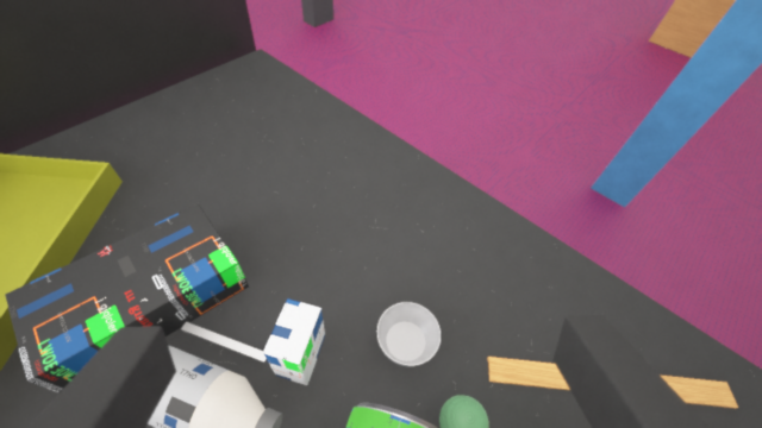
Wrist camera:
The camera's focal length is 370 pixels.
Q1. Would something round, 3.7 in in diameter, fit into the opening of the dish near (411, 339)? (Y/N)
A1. N.

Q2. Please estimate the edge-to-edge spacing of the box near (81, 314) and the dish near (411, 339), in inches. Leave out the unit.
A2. 6.0

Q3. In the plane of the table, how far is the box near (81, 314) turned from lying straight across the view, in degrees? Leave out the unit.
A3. 39

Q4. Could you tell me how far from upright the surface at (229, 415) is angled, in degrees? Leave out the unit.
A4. 60

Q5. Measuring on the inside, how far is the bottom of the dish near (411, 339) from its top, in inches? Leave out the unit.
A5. 1.0

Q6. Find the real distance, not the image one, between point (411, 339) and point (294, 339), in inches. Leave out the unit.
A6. 5.3

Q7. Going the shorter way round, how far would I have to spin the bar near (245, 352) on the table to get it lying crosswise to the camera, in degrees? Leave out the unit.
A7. 19

